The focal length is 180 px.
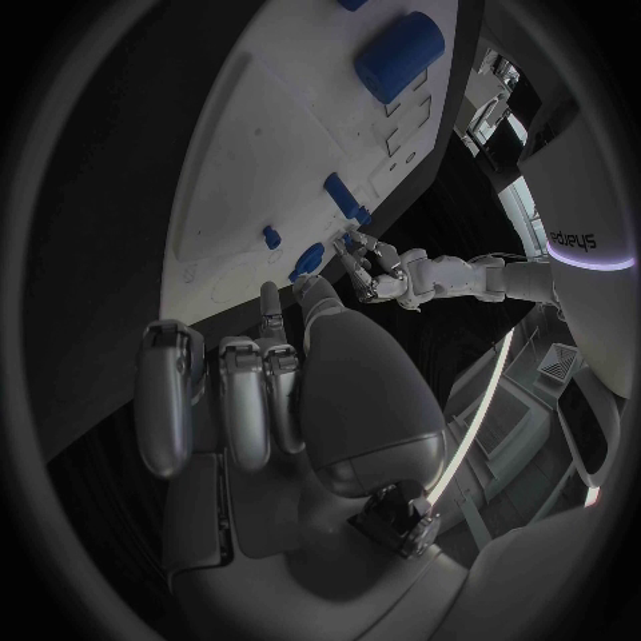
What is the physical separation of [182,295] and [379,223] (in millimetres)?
537

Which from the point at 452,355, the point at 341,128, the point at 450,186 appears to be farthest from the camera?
the point at 452,355

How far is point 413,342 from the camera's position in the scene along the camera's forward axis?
113.3cm

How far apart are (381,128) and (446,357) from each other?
155.4cm

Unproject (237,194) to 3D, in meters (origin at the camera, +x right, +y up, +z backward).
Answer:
(-0.049, 0.062, -0.095)

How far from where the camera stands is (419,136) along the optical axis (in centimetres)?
19.4

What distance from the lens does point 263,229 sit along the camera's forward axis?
0.14 metres

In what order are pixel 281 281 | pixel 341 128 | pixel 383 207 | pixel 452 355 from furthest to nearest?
pixel 452 355, pixel 383 207, pixel 281 281, pixel 341 128

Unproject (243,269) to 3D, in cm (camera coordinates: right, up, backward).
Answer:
(-8.1, 4.6, -19.0)

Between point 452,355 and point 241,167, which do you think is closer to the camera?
point 241,167

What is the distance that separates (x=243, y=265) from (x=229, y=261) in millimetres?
26

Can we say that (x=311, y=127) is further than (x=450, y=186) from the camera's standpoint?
No

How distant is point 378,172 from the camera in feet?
0.71

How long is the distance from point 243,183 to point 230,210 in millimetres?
17

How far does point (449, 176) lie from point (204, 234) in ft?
5.54

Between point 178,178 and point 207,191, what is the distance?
1.04 inches

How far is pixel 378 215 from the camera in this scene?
1.400ft

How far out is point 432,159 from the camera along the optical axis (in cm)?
33.2

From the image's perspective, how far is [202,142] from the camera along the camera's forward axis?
0.06m

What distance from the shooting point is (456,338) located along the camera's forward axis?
1.23 meters

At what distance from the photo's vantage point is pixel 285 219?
155mm

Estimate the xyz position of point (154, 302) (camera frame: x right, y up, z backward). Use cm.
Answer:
(-14.7, 1.2, -12.4)
